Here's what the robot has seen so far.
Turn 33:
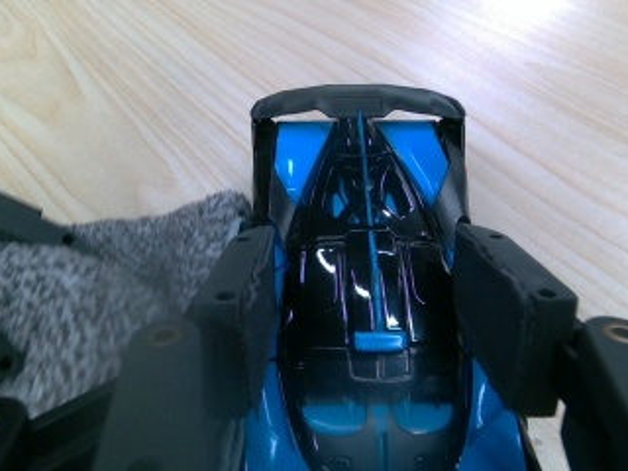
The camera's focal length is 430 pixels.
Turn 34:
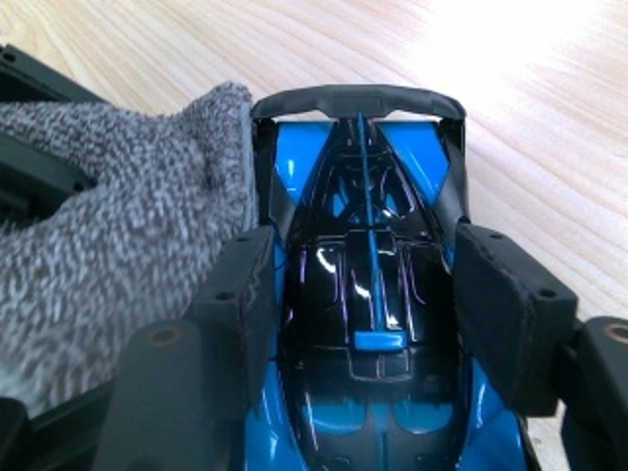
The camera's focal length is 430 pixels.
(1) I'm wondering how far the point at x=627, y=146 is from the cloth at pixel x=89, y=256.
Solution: 7.6 inches
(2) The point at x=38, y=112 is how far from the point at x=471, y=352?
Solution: 4.9 inches
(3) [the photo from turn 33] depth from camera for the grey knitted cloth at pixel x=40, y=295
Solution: 3.5 inches
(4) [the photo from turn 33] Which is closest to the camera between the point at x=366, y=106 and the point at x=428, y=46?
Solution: the point at x=366, y=106
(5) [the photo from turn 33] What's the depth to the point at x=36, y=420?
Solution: 2.3 inches
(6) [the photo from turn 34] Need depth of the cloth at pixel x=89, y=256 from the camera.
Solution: 3.6 inches
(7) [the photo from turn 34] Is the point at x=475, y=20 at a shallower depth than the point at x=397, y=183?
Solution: no
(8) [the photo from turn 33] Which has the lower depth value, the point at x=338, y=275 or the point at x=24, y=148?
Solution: the point at x=338, y=275
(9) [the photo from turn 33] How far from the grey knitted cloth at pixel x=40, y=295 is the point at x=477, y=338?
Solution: 3.5 inches
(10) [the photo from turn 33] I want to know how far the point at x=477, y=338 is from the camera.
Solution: 3.2 inches
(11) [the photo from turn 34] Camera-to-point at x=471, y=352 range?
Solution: 3.3 inches
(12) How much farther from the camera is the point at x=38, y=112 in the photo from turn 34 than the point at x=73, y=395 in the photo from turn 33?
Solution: 1.5 inches
